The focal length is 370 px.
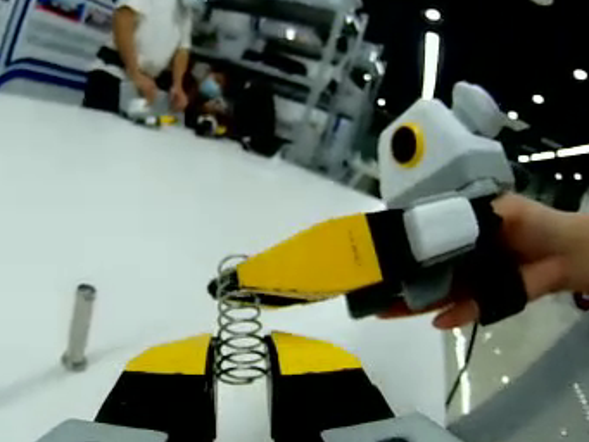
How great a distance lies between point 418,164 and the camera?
0.204 m

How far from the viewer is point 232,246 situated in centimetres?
48.1

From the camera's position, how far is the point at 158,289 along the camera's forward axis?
0.309 metres

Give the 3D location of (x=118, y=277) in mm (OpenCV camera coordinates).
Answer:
(-153, 54, 295)

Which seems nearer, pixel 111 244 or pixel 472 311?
pixel 472 311

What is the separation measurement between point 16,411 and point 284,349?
0.490ft

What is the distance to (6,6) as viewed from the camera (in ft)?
4.345

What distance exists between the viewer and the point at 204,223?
52.1 cm

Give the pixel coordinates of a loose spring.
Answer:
[239,335]

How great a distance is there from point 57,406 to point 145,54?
155.2cm

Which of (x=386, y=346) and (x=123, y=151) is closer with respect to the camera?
(x=386, y=346)

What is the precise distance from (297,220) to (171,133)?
75.6 centimetres

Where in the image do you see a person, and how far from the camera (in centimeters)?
(161,25), 133.9 centimeters

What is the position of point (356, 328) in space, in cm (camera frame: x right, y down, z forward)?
(7.0, 11.9, 38.9)

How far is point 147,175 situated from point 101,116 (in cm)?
62.6

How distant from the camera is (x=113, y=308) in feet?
0.829

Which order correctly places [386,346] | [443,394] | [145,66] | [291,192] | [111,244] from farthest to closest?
[145,66], [291,192], [386,346], [111,244], [443,394]

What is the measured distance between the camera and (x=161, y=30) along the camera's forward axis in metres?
1.351

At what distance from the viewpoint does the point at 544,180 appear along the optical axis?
5443 millimetres
